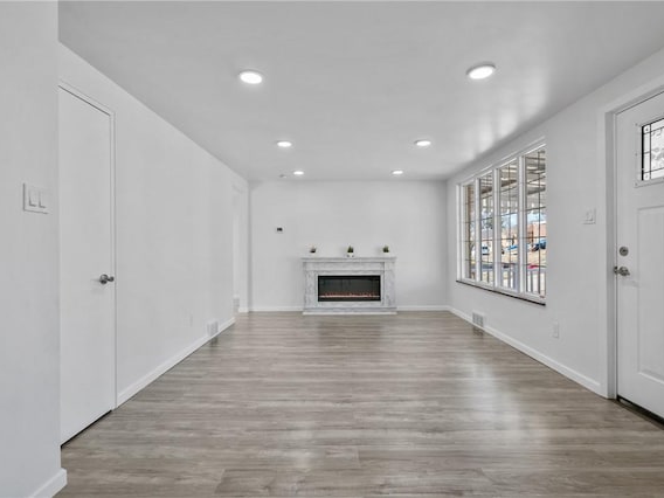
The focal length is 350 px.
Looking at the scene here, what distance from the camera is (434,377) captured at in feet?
10.1

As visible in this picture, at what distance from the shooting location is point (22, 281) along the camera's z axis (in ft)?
4.77

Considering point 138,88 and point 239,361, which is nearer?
point 138,88

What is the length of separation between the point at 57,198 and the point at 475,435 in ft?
8.55

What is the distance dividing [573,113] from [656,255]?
1.41 m

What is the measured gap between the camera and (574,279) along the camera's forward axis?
304 centimetres

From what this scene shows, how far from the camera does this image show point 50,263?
1603 millimetres

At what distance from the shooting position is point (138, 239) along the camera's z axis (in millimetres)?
2830

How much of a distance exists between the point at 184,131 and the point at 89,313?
2.07 meters

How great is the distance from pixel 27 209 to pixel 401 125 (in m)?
3.00

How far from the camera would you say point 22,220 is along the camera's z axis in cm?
146

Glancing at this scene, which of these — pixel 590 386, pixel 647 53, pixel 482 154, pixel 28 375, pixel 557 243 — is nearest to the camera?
pixel 28 375

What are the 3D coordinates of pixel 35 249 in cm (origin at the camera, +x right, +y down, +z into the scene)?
(-128, 0, 152)

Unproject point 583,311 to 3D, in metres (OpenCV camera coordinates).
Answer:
(2.11, 0.52, 2.91)

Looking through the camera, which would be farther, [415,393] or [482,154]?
[482,154]

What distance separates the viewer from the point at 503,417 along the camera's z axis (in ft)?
7.68

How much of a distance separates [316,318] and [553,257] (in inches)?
140

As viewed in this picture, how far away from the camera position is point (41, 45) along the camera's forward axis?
1.57 meters

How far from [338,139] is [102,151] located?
2.30 meters

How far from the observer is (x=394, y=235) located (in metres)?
6.47

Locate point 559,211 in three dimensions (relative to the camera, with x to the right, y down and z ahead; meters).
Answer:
(2.13, -0.36, 3.26)

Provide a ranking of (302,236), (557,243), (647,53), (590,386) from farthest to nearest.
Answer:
(302,236), (557,243), (590,386), (647,53)

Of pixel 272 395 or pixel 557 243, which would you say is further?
pixel 557 243
